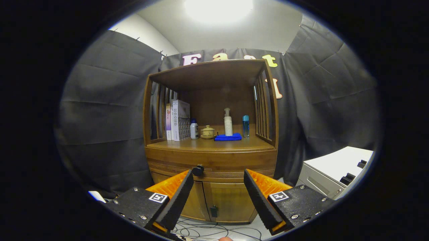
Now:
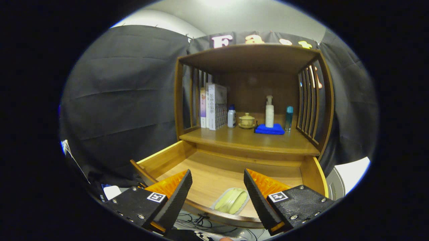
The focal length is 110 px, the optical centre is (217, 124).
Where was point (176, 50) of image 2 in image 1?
[149, 67]
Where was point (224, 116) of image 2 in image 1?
[188, 129]
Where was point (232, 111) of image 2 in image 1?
[194, 124]
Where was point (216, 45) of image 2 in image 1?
[185, 63]
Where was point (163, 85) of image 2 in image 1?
[133, 102]
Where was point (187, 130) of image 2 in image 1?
[154, 140]
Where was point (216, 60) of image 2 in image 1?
[181, 77]
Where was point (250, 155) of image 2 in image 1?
[212, 160]
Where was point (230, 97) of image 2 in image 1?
[193, 113]
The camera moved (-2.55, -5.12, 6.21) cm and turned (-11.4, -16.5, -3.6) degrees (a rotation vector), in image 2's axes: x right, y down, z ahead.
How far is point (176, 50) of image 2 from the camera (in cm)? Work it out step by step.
Same point in image 1: (149, 67)
Lens distortion: too large to triangulate
Depth by eye ≈ 94.3 cm
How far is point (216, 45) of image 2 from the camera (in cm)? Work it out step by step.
Same point in image 1: (185, 63)
Lens distortion: too large to triangulate
Depth by eye ≈ 106.2 cm
